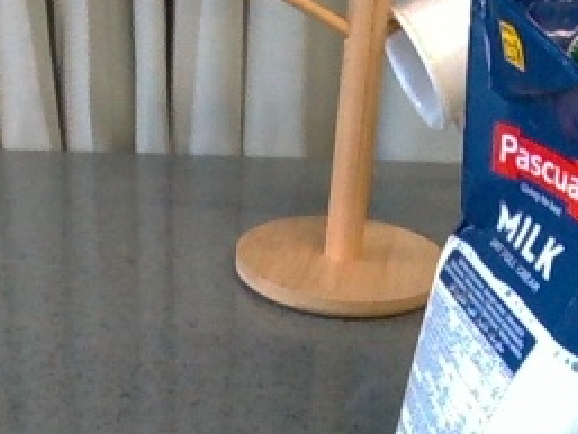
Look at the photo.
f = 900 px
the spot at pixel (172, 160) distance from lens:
74.2 centimeters.
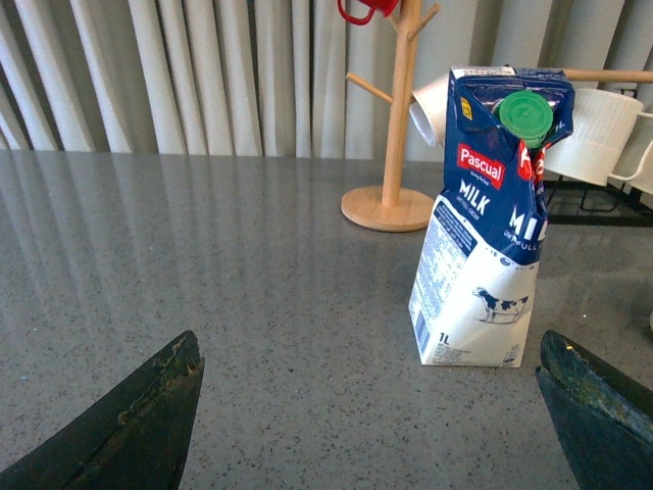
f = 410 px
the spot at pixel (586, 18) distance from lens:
61.6 centimeters.
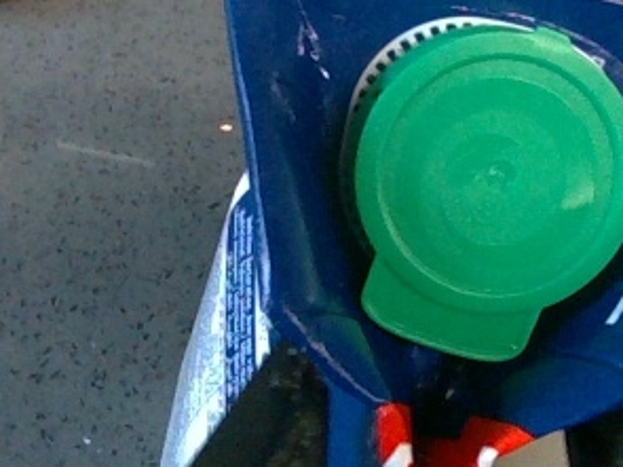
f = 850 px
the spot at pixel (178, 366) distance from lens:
26.1 centimeters.
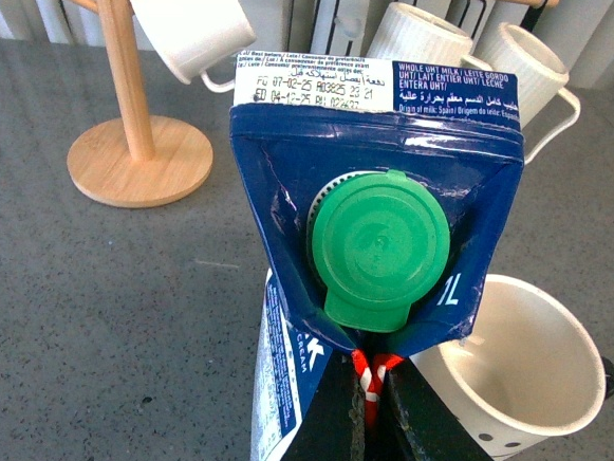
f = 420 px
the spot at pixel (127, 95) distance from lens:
34.5 centimeters.
